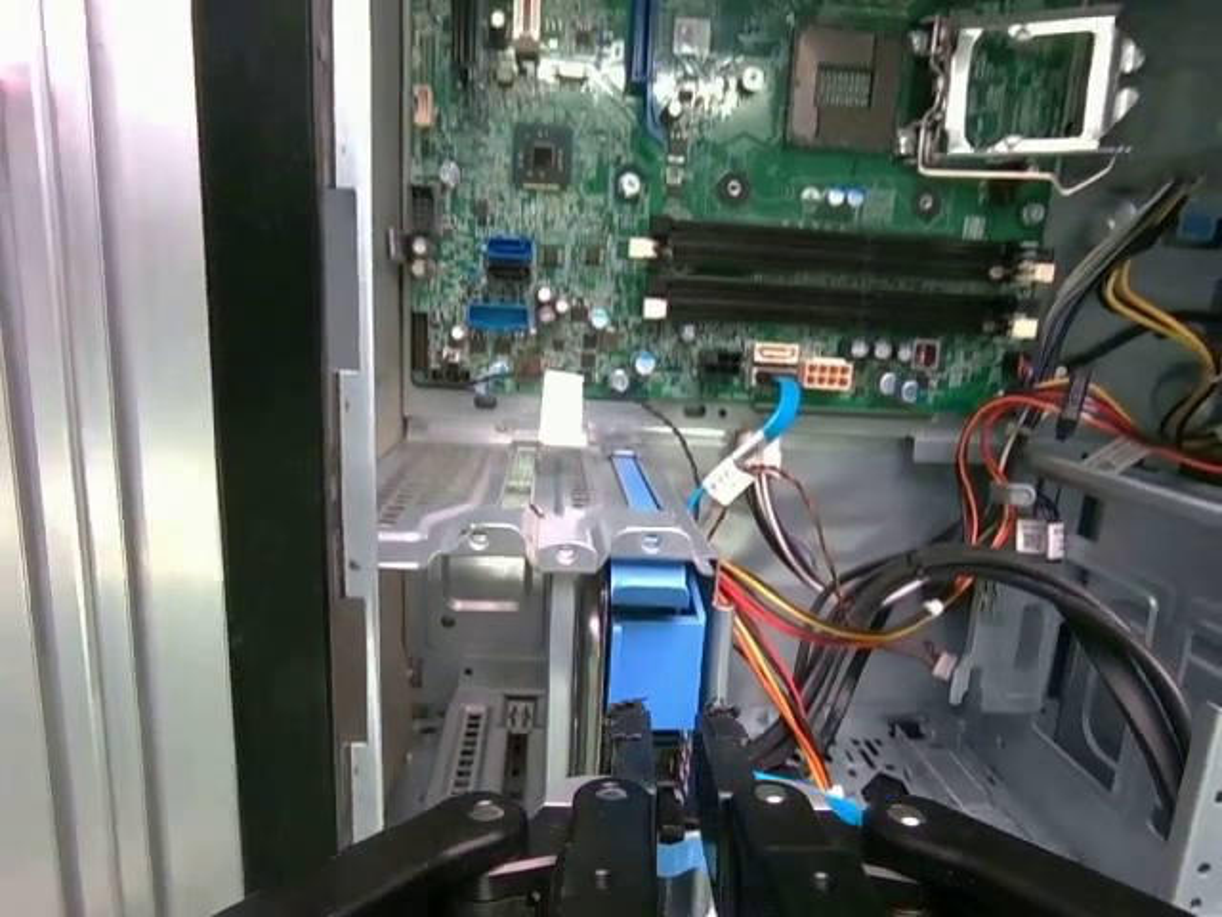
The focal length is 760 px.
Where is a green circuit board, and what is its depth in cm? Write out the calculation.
Position in the image: (732, 163)
Endpoints: (407, 205), (1045, 205)
Size in the image = 1045 - 407 = 638 px
Physical size ~ 24.7 cm
Depth = focal length * physical size / size in the image = 760 * 24.7 / 638 = 29.4 cm
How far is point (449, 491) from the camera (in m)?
0.222
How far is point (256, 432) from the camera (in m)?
0.137
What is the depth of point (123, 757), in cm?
33.7
